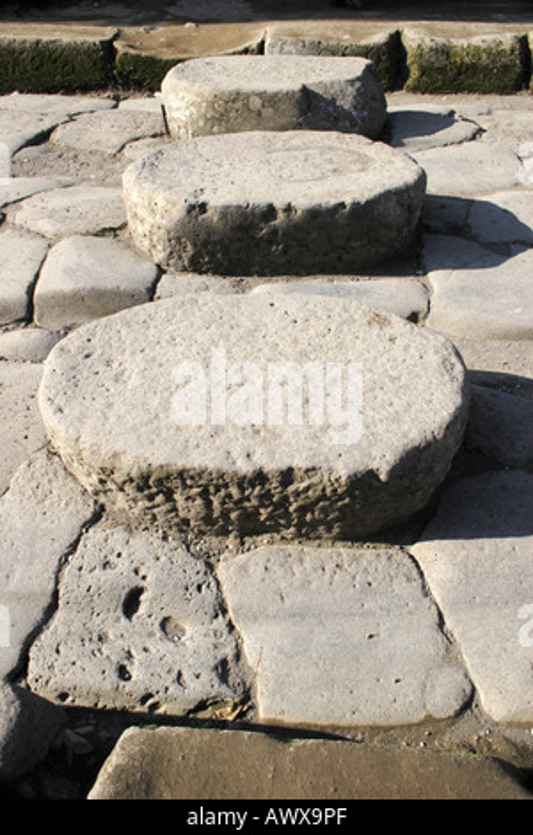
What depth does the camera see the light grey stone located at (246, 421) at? 290 cm
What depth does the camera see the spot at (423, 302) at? 370 cm
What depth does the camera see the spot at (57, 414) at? 294 cm
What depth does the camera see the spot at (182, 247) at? 383 cm
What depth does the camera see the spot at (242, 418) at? 291 cm
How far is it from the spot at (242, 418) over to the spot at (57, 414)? 38 cm
